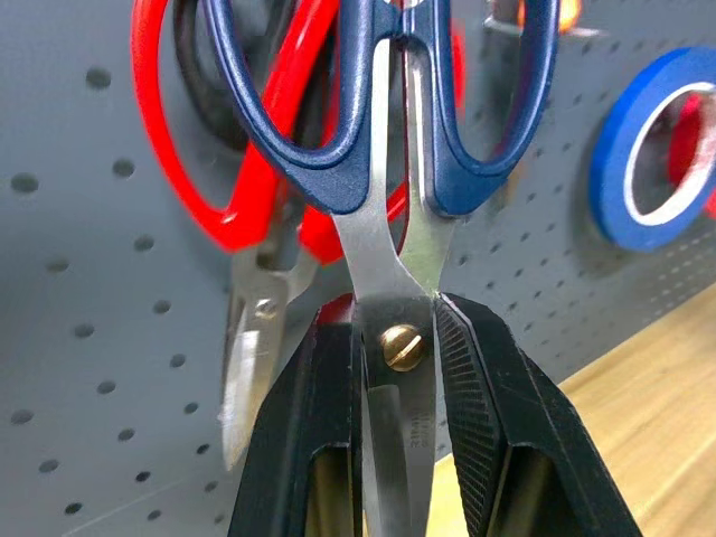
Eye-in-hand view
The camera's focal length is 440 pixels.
Query: Estimate the true distance between pixel (464, 190) and pixel (340, 158). Answer in millimetres. Leave out the unit.
Result: 27
Query: farther from camera: pixel (464, 190) or pixel (33, 507)?
Result: pixel (33, 507)
Query: Camera-to-pixel (665, 216) range in millimetres? Leave out the unit.
Result: 288
